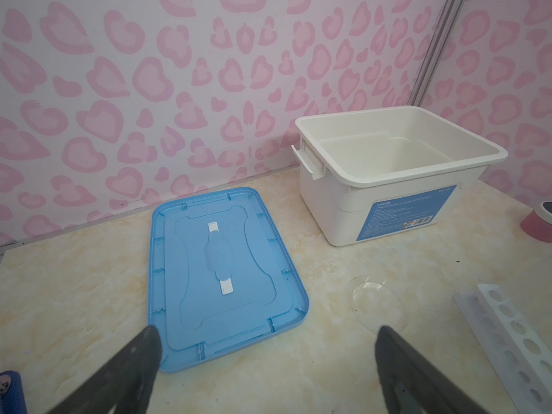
Query: How far are the fingers' ends from the petri dish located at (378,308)? Answer in a sentence.
Result: That's about 358 millimetres.
Query: How far does the hand need to go straight ahead to be even with the blue lid located at (226,295)? Tell me briefly.
Result: 223 millimetres in the pointing direction.
Query: Which way must you shift to be aligned with the blue lid located at (226,295): left or right? Tell me briefly.
Result: Left, as far as I can tell.
